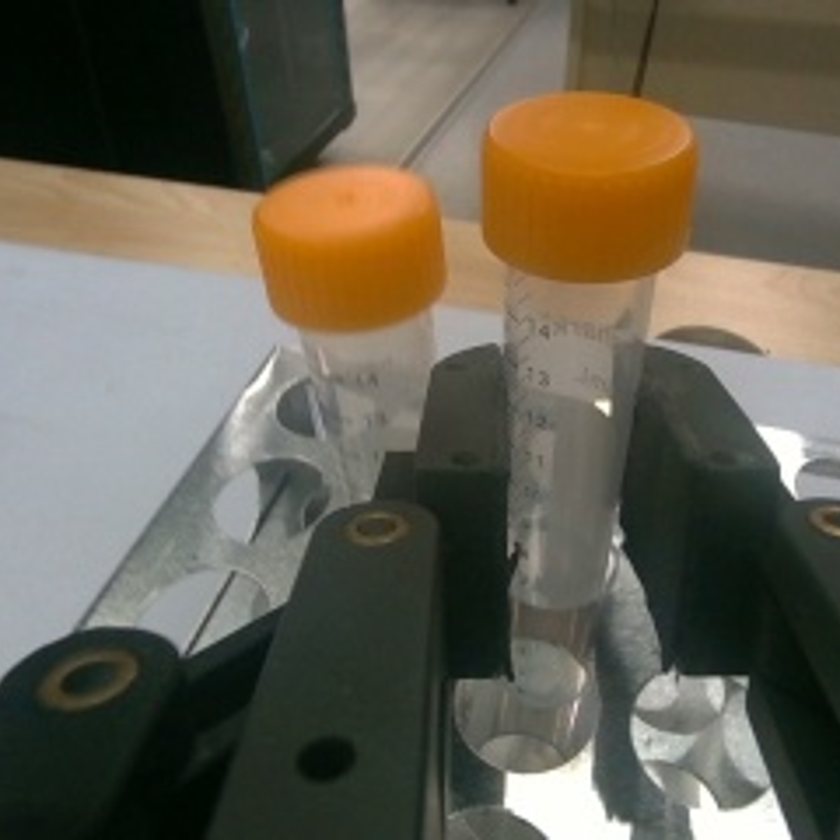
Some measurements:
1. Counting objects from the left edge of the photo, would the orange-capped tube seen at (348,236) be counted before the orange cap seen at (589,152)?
Yes.
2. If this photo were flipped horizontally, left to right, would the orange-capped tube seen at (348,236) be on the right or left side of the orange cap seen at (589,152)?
Right.
